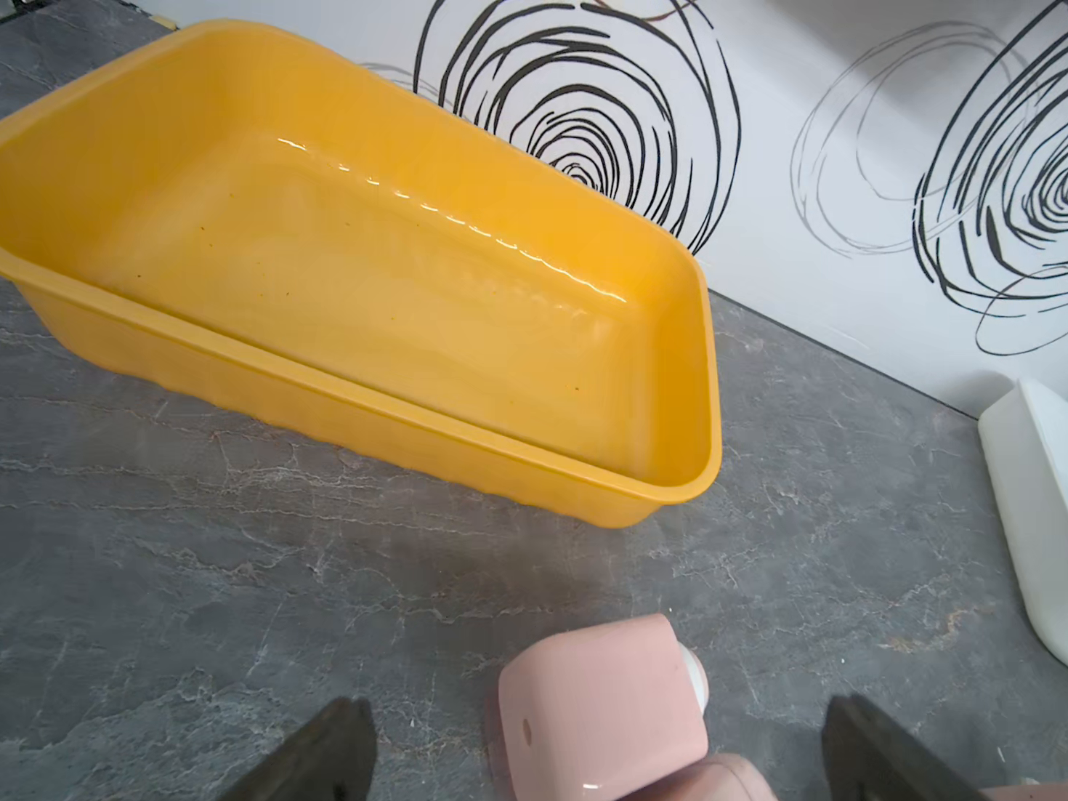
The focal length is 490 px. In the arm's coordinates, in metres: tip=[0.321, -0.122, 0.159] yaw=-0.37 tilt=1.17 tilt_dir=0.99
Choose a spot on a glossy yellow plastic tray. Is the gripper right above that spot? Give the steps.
Glossy yellow plastic tray: pixel (282, 243)
Where the gripper would land: (438, 781)
Offset right in the picture ≈ -0.149 m
Offset up in the picture ≈ 0.265 m
Picture right, in the arm's axes = (cos(yaw), sin(yaw)) = (cos(-0.37), sin(-0.37)) = (0.932, -0.362)
Picture up, in the arm's axes = (-sin(yaw), cos(yaw)) = (0.362, 0.932)
Move = offset right * picture right + offset up * picture up = -0.149 * (0.932, -0.362) + 0.265 * (0.362, 0.932) = (-0.043, 0.301) m
Target = tip + move = (0.321, -0.122) + (-0.043, 0.301) = (0.278, 0.179) m
Length of the move = sqrt((-0.043)^2 + 0.301^2) = 0.304 m
Lined up (within 0.02 m)? 0.304 >= 0.02, so no
